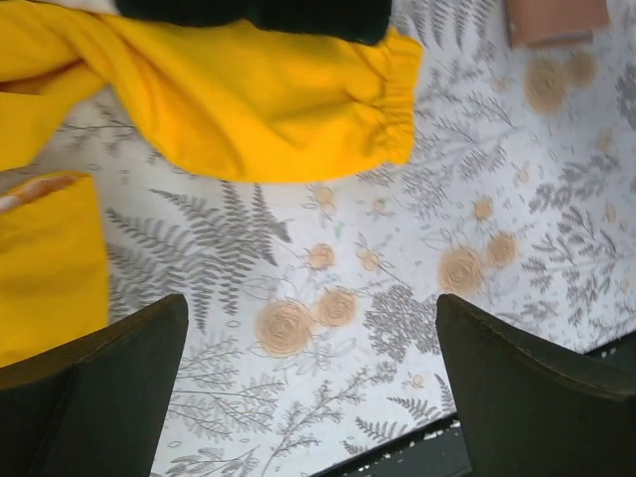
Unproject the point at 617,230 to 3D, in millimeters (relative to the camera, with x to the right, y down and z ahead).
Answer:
(271, -8, 381)

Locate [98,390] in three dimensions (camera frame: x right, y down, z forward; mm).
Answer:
(-45, 31, 87)

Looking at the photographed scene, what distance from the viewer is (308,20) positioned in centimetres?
23.0

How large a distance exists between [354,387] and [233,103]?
0.711ft

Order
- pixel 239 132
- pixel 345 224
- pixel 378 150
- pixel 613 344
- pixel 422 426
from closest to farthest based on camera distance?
pixel 239 132 → pixel 378 150 → pixel 345 224 → pixel 422 426 → pixel 613 344

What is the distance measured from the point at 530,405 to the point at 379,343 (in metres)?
0.244

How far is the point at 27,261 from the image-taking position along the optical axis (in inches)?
9.57

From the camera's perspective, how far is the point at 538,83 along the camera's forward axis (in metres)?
0.353

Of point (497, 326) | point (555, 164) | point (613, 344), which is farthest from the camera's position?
point (613, 344)

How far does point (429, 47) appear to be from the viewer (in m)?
0.325

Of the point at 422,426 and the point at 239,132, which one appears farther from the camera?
the point at 422,426

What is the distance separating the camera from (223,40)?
0.865 feet

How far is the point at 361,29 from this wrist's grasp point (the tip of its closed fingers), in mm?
160

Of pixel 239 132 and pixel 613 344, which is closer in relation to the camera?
pixel 239 132

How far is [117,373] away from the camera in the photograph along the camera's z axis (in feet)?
0.314

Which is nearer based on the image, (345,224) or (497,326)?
(497,326)

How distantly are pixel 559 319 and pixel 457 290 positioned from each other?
0.107 metres

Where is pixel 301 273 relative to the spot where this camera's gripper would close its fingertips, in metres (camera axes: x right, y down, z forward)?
(-0.010, 0.005, 0.156)

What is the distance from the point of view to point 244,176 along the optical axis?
269 mm

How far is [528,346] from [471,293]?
10.36 inches

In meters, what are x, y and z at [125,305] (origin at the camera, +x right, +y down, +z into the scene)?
(-0.125, 0.043, 0.276)

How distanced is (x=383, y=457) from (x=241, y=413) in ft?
0.388

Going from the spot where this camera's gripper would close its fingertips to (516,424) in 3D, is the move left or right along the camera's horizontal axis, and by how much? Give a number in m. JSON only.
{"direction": "right", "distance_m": 0.044}

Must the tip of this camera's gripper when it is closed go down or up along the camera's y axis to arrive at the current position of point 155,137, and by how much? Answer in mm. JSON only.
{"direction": "up", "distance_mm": 80}

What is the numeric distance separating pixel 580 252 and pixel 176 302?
14.28 inches

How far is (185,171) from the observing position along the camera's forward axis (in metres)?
0.282

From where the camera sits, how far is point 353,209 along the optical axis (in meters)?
0.314
